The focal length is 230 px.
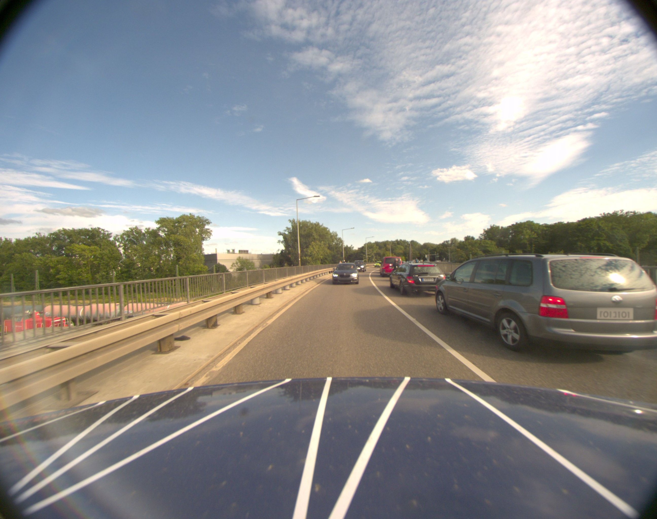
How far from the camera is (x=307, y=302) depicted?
30.5ft

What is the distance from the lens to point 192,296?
8.56 meters

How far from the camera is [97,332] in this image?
538 cm

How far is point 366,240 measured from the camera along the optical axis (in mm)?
70214

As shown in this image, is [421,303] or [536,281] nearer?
[536,281]

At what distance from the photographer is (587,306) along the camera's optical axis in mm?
3052

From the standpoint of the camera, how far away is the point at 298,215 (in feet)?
84.7

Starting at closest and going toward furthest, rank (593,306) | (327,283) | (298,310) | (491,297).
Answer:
(593,306), (491,297), (298,310), (327,283)

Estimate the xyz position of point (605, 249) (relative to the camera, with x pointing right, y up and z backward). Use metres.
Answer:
(90.88, 4.11, -76.01)

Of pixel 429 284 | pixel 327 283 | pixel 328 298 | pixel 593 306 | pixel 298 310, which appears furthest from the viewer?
pixel 327 283

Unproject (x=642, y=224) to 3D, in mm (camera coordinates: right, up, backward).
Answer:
(106281, 12621, -78369)

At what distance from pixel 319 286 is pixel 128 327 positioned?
33.6 feet

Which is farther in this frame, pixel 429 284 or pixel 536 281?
pixel 429 284

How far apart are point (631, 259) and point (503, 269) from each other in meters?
117

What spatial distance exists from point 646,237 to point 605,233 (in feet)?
53.2

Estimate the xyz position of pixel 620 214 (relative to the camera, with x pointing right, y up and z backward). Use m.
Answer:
(100.59, 16.62, -79.96)

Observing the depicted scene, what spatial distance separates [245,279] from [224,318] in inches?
329

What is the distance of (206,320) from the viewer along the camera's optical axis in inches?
174

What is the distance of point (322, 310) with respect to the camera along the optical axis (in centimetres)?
780

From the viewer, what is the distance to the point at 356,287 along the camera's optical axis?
1434 cm

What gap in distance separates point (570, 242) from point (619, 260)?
12845 mm

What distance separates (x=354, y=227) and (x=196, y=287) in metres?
43.4

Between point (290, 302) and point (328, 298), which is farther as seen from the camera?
point (328, 298)
